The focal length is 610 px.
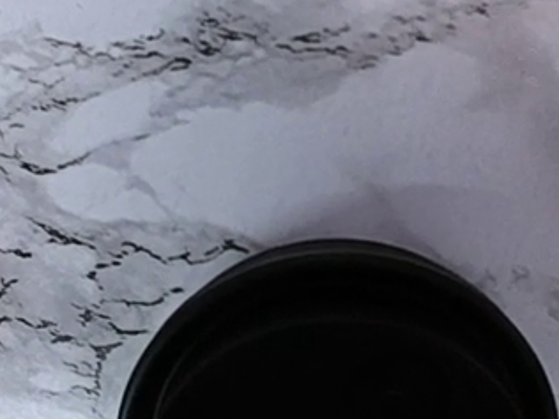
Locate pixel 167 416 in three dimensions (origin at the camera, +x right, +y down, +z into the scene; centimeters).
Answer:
(-1.8, 3.3, 9.2)

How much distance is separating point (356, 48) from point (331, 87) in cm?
1.0

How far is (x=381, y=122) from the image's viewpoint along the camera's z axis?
0.129 m

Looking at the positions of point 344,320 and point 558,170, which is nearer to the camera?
point 344,320

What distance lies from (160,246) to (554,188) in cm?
8.9

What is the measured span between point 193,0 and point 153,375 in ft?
0.267

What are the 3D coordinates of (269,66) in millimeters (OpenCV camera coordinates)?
(-2, -31, 131)

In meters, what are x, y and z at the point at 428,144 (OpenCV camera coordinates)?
(0.032, -0.014, 0.129)

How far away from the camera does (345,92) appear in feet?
0.425

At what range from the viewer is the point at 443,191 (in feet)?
0.422

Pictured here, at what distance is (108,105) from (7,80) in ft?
0.092

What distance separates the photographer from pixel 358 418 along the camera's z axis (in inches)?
3.54

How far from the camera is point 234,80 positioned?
13.1 cm

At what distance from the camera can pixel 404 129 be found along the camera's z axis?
0.423ft

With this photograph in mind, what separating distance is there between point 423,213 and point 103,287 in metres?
0.073

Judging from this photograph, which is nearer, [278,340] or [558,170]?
[278,340]

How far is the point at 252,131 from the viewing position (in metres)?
0.131

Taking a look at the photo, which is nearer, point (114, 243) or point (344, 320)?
point (344, 320)

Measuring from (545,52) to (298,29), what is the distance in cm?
5.6

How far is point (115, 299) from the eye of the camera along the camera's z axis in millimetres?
135

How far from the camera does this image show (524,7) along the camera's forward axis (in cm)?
12.6
